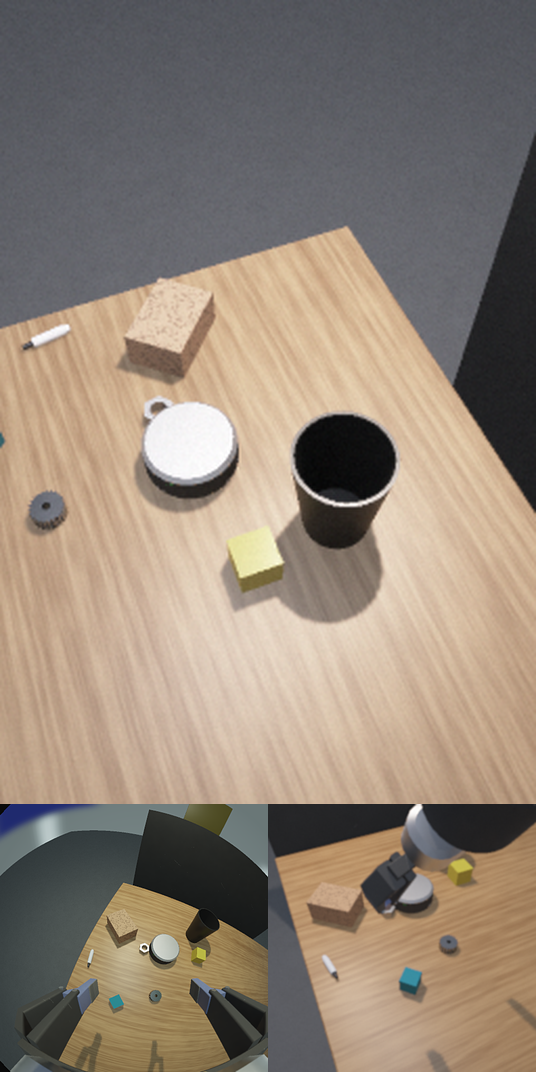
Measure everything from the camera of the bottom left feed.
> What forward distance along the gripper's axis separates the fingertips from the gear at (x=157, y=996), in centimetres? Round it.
That'd be 15cm.
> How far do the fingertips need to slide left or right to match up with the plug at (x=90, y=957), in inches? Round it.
I'd say 6in to the left.
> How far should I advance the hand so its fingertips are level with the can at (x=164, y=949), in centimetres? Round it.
About 20cm along the axis.
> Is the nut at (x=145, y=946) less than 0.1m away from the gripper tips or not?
Nope.
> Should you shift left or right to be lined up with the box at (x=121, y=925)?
I'd say left.
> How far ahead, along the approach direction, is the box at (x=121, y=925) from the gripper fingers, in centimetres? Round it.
Roughly 20cm.
